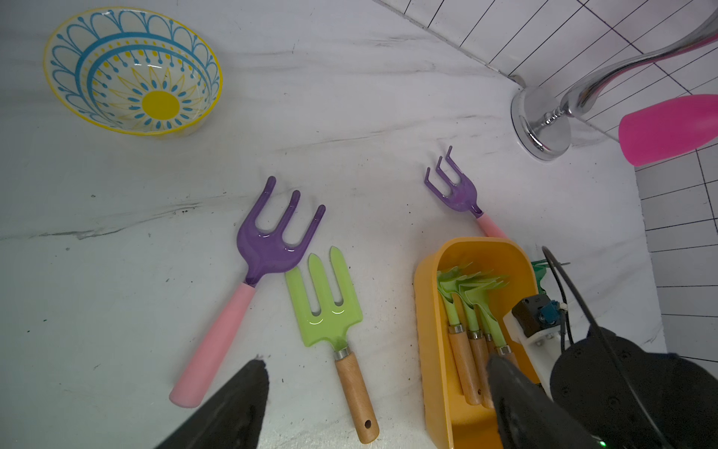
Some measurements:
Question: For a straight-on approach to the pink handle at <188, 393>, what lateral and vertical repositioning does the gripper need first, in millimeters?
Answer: left by 155 and down by 131

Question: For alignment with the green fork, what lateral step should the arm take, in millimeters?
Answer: left by 48

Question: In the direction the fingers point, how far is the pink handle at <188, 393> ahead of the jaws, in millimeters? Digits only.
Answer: 69

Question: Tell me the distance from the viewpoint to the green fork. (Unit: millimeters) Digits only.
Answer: 285

